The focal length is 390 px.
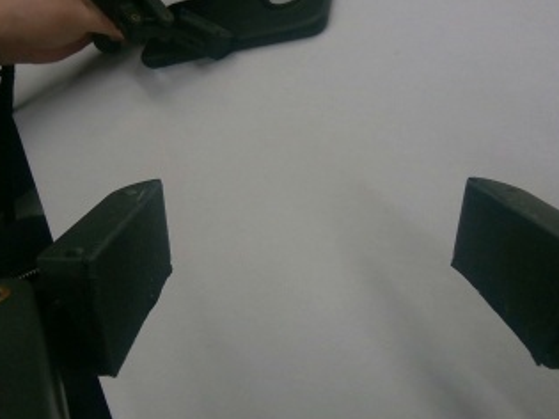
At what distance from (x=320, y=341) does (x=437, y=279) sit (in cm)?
5.6

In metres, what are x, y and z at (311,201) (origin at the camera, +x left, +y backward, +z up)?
(-0.017, -0.203, 0.004)

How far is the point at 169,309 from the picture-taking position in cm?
20.2

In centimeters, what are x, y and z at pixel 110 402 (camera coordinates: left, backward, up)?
(8.2, -18.8, -9.4)

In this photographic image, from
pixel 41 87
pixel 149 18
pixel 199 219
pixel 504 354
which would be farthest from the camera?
pixel 41 87

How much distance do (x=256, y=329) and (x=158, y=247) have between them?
3.86 inches

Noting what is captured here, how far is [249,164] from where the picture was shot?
0.233m

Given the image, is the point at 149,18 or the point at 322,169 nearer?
the point at 322,169

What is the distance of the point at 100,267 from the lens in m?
0.068

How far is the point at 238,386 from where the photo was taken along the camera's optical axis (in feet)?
0.553

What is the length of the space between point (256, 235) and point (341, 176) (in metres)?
0.055

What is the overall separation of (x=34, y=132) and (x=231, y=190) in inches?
9.33

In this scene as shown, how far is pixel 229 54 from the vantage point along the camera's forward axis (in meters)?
0.300

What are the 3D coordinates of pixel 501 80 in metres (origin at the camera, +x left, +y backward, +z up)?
(-0.115, -0.198, 0.067)

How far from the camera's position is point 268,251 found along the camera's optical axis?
0.646ft

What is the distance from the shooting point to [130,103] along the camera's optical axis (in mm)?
316

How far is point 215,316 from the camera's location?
19.0 cm

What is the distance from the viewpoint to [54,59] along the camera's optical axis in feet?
1.140

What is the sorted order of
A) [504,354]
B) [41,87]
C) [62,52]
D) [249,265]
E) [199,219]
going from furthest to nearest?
[41,87]
[62,52]
[199,219]
[249,265]
[504,354]

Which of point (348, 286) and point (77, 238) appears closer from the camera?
point (77, 238)

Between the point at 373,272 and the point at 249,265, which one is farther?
the point at 249,265

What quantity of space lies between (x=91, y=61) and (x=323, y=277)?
1.110 feet
